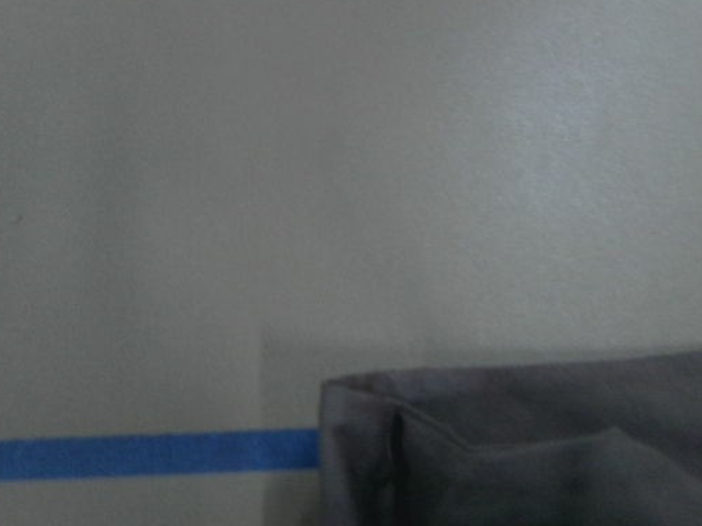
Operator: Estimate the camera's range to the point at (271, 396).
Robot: Around 17.7 cm.
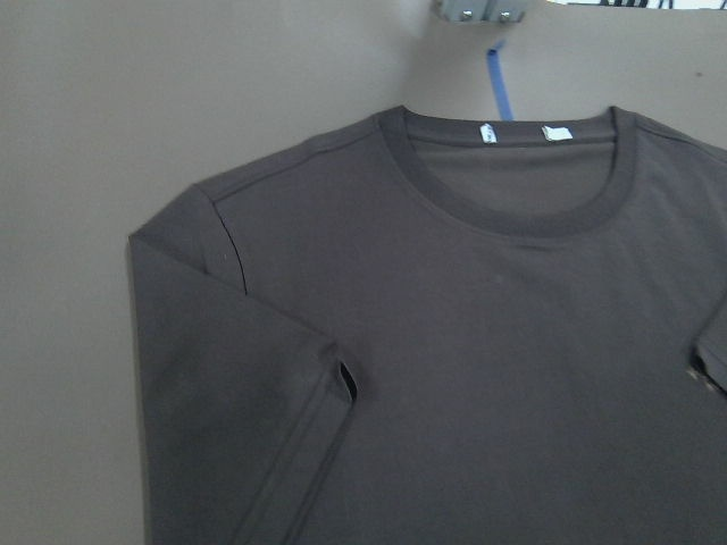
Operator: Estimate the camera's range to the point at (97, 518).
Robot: Around 25.7 cm.
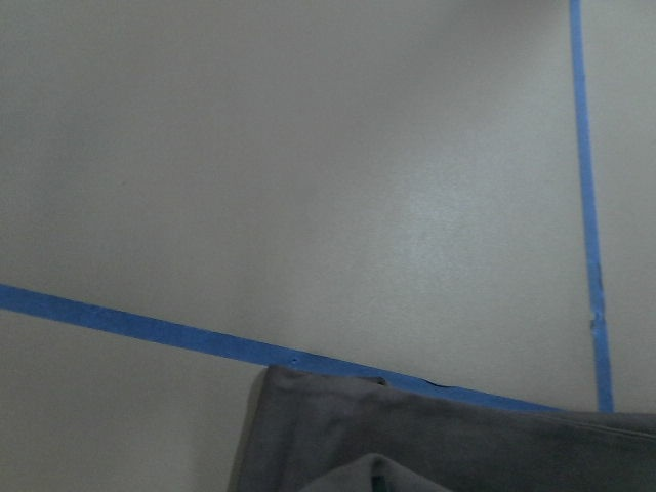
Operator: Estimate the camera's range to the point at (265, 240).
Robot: Around 23.8 cm.
